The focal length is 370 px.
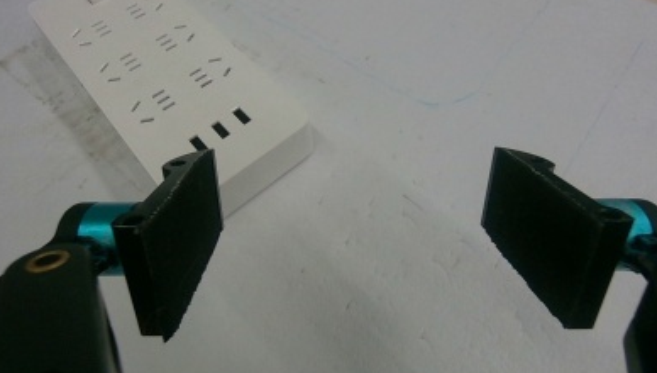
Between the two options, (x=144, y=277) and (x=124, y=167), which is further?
(x=124, y=167)

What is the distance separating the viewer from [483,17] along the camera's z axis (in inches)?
11.14

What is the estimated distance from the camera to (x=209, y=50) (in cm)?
22.8

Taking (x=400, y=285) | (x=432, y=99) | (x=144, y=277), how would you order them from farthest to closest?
(x=432, y=99) → (x=400, y=285) → (x=144, y=277)

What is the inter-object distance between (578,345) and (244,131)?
0.192 metres

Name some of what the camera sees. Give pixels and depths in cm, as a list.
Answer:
- power strip (168,72): 21.9 cm

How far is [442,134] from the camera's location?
0.229 m

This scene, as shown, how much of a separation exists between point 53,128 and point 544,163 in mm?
278

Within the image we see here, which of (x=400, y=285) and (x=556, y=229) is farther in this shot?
(x=400, y=285)

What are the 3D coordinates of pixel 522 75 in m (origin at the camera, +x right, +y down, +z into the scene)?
(0.132, -0.076, 0.253)

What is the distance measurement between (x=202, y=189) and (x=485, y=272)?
150mm

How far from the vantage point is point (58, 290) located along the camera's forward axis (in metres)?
0.059

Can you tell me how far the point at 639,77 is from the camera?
0.821 feet

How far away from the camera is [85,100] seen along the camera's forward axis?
0.248m

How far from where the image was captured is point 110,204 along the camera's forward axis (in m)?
0.085

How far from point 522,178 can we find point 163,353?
169 mm

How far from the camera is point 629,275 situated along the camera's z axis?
185mm

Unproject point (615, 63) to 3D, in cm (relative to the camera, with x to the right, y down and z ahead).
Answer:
(19.9, -8.5, 25.7)
